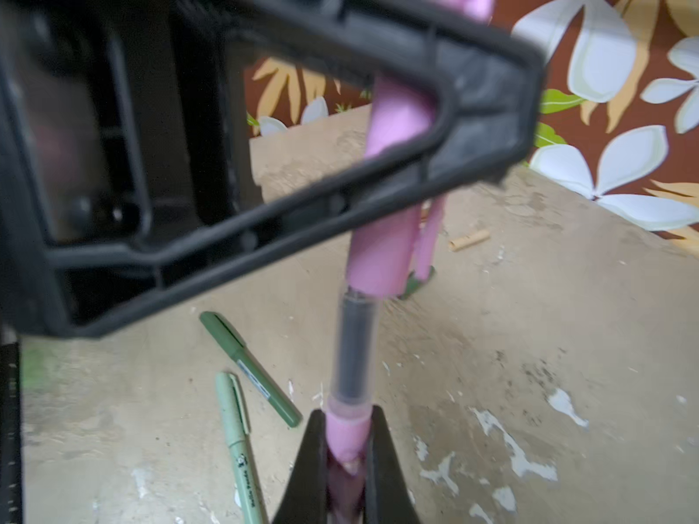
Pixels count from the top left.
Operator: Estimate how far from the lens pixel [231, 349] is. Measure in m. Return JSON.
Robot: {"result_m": 0.266}
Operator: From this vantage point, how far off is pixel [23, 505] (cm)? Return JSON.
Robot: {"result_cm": 19.5}
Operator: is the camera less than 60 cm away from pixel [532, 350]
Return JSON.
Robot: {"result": true}
